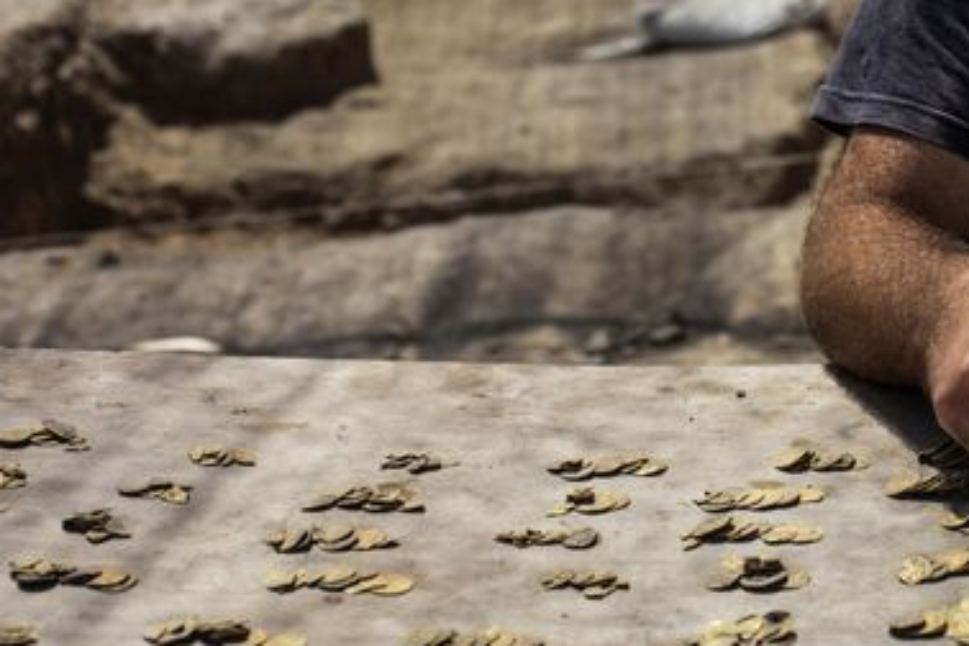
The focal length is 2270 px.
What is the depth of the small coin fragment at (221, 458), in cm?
235.7
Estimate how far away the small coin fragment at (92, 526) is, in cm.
220.9
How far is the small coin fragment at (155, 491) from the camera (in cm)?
228.8
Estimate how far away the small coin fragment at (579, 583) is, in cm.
207.9
